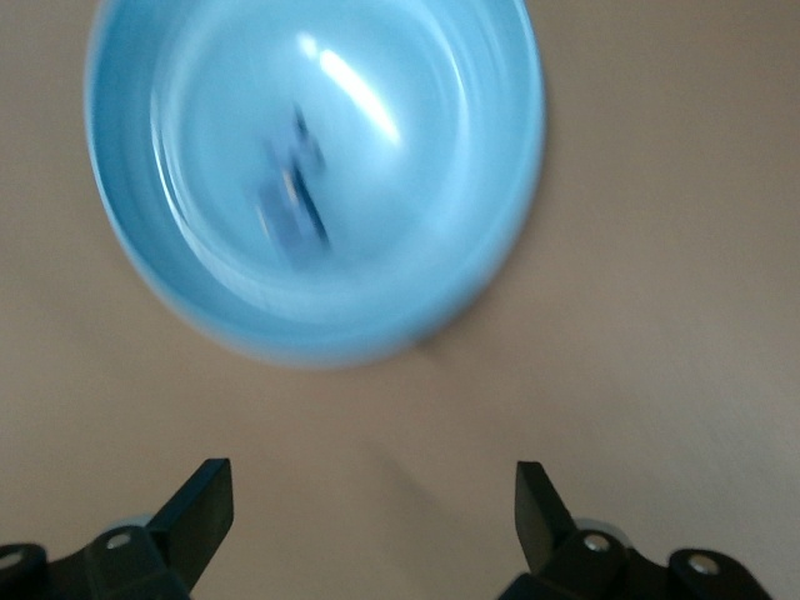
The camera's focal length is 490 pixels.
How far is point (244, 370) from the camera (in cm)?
24.7
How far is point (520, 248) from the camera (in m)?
0.213
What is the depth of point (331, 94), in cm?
21.4
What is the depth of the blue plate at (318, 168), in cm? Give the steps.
Actual size ≈ 19.1 cm
Edges: (98, 183), (534, 183)
Apparent size = 534 - 98 = 436 px
Depth = focal length × actual size / apparent size = 490 × 19.1 / 436 = 21.5 cm
